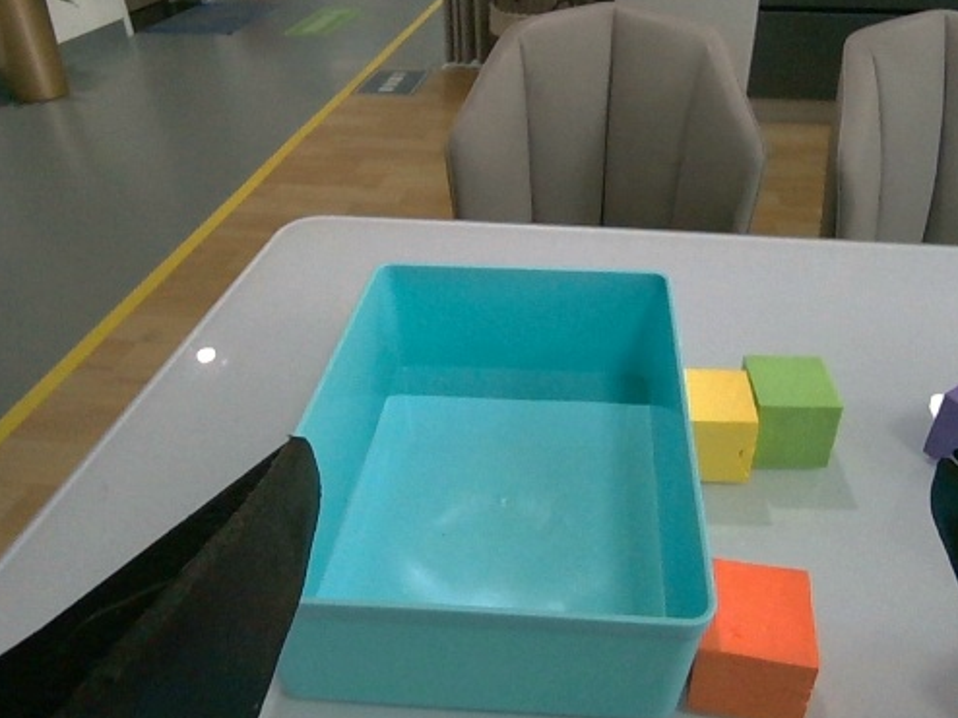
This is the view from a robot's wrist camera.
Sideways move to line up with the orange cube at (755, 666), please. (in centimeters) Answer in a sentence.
Relative to the jaws, the side-to-side position of the orange cube at (755, 666) is 9.6 centimeters right.
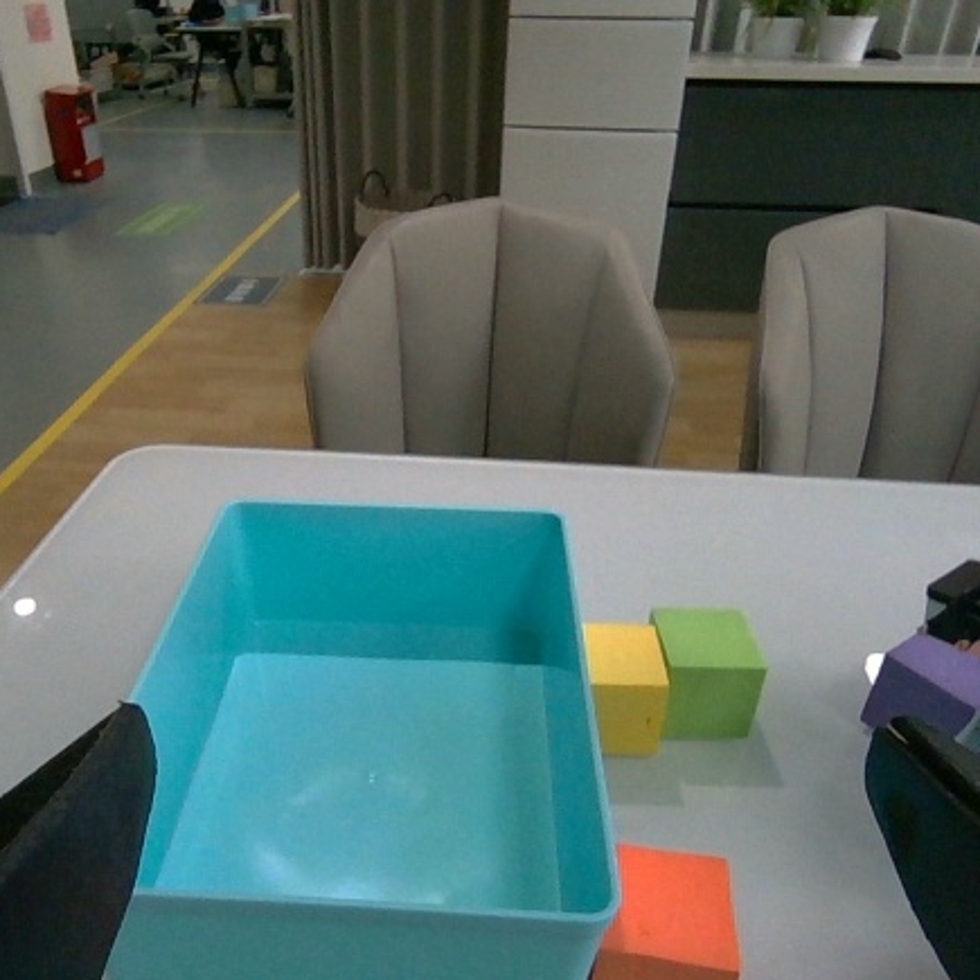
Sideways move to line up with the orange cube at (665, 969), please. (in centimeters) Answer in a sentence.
Relative to the jaws, the side-to-side position of the orange cube at (665, 969) is 9.8 centimeters right.
